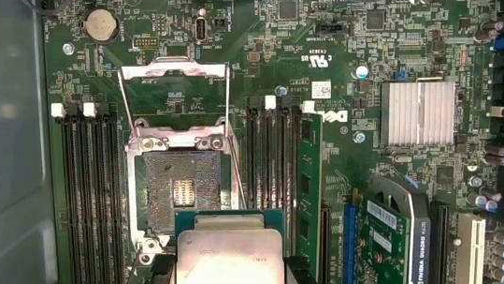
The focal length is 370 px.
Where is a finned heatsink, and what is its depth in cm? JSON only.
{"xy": [418, 109], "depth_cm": 24.1}
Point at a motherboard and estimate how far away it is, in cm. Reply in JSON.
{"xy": [202, 97], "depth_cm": 25.0}
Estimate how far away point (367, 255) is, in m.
0.228
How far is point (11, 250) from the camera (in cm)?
20.7
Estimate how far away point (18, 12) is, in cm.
21.8
